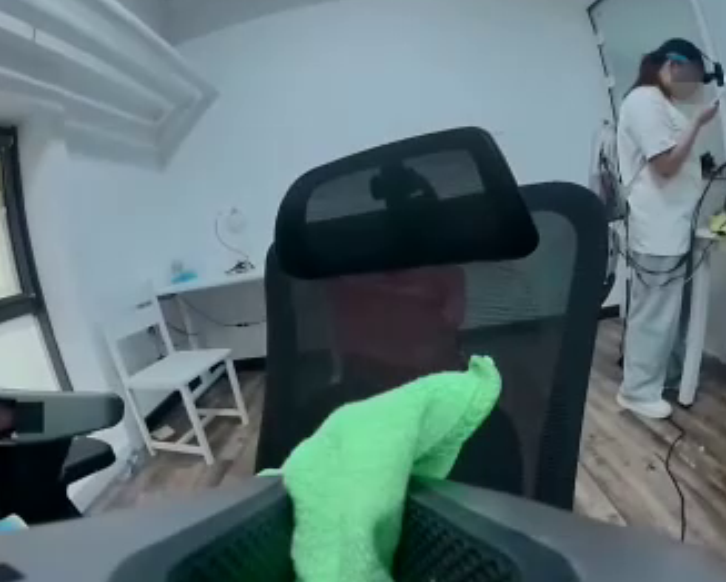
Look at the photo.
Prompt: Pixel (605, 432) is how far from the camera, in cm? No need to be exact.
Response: 115cm.

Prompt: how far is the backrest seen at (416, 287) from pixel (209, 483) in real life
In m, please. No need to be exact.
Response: 1.32m.

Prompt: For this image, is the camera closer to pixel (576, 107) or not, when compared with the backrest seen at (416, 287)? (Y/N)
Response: N.

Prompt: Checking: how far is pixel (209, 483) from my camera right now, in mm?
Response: 1197mm.

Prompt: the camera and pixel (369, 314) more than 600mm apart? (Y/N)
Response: N.

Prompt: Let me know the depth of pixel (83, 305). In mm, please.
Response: 1295mm.

